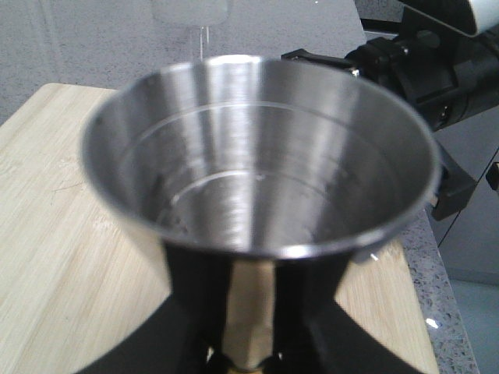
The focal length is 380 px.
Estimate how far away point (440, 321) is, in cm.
21.0
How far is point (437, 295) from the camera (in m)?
0.222
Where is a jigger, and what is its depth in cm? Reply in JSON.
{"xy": [252, 171], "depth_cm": 12.1}
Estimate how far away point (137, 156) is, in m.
0.099
